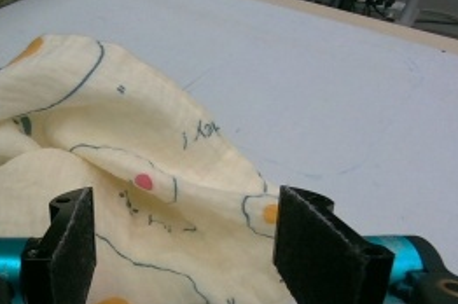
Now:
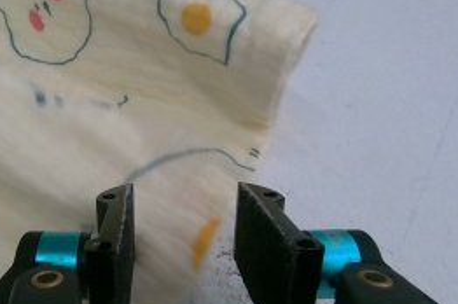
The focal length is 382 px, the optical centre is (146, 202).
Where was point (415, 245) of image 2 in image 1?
out of view
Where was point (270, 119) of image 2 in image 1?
hidden
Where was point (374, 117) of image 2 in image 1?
[425, 228]
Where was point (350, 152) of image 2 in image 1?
hidden
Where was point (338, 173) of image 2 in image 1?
hidden
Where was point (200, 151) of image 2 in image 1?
hidden
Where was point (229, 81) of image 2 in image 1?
hidden
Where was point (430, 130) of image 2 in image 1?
out of view
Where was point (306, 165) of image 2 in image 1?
hidden
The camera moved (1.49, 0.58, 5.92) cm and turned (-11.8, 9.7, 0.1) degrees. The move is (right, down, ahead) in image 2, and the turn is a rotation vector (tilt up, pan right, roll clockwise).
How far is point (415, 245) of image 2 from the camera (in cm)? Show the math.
In image 1: out of view, so can't triangulate
Depth: about 13.0 cm
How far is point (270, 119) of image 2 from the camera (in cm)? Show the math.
In image 1: hidden, so can't triangulate
Depth: about 13.6 cm
